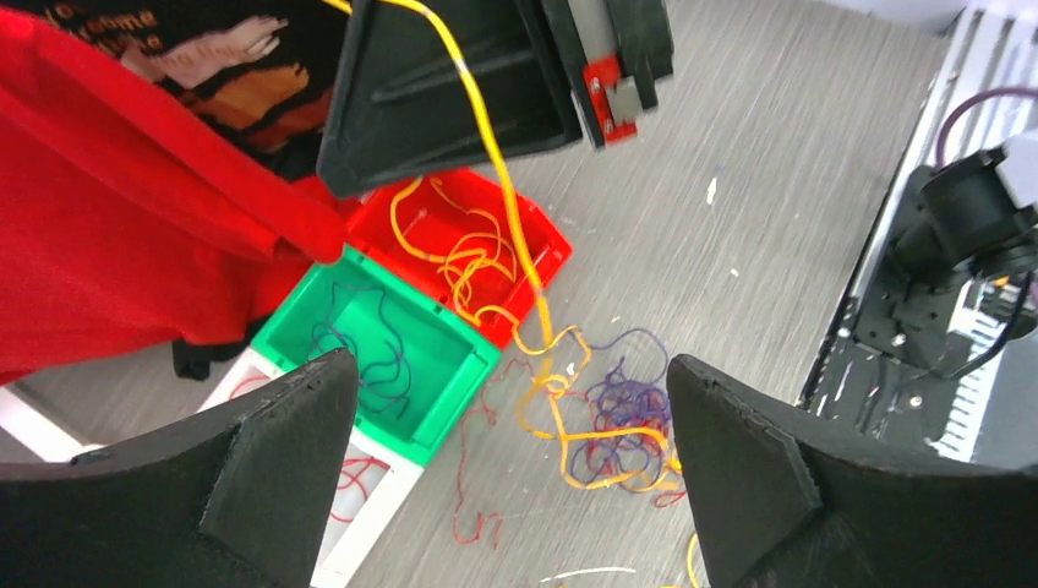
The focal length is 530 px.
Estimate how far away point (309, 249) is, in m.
0.397
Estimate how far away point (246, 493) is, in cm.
8.7
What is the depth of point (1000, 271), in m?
0.383
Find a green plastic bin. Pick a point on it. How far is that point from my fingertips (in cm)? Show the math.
Where the fingertips would meet: pixel (509, 361), depth ≈ 14.9 cm
Green plastic bin: pixel (351, 309), depth ≈ 53.8 cm
Ahead = object depth − fingertip depth = 53.8 − 14.9 = 38.9 cm
Right of the fingertips ≈ -16.7 cm
Down from the fingertips ≈ -0.6 cm
Straight-line distance = √(ahead² + right² + down²) = √(38.9² + (-16.7)² + (-0.6)²) = 42.3 cm
